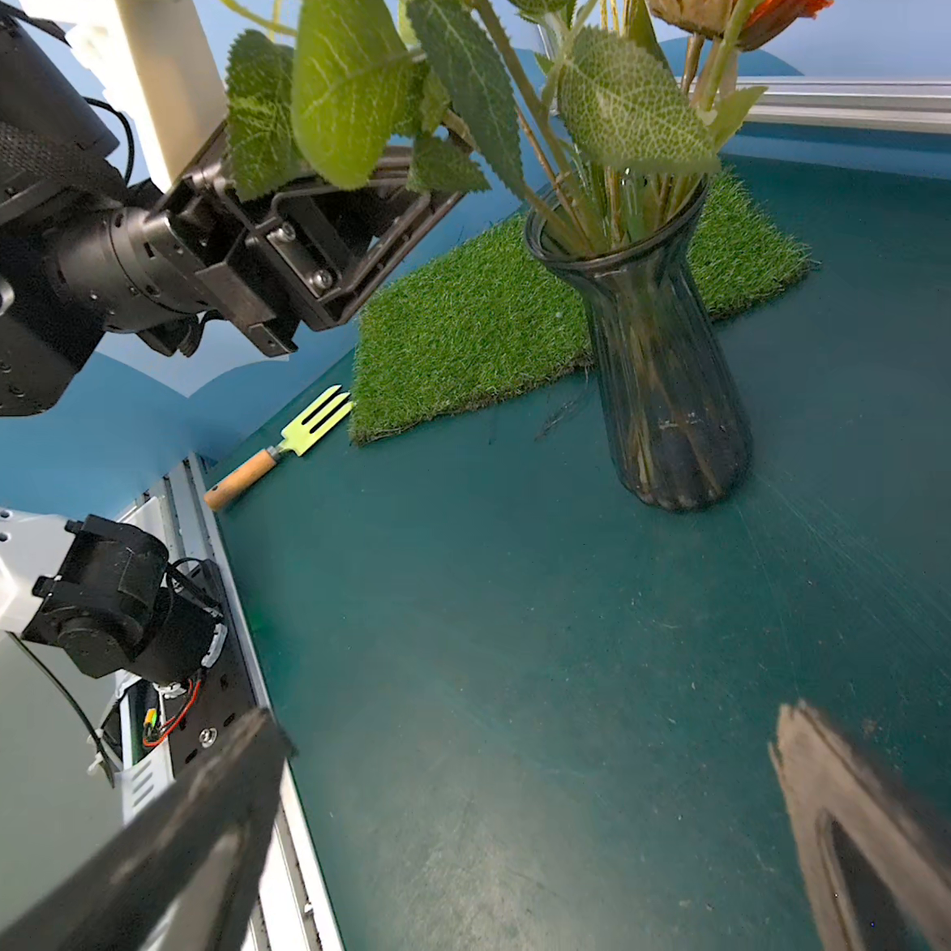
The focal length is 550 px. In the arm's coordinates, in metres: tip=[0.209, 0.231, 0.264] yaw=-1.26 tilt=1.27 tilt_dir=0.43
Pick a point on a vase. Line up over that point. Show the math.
Vase: at (679, 439)
Where the gripper would land: (709, 936)
Gap right in the picture ~ 0.045 m (as if seen from straight overhead; perspective puts the point's pixel left of the landing spot)
Gap up in the picture ~ 0.229 m
Picture right, in the arm's axes = (cos(yaw), sin(yaw)) = (cos(-1.26), sin(-1.26)) = (0.306, -0.952)
Picture up, in the arm's axes = (-sin(yaw), cos(yaw)) = (0.952, 0.306)
Move = gap right * picture right + gap up * picture up = 0.045 * (0.306, -0.952) + 0.229 * (0.952, 0.306) = (0.232, 0.027) m
New position = tip + move = (0.209, 0.231) + (0.232, 0.027) = (0.441, 0.258) m
Distance to move = sqrt(0.232**2 + 0.027**2) = 0.234 m
Lined up before moving (within 0.02 m)? 0.234 >= 0.02, so no
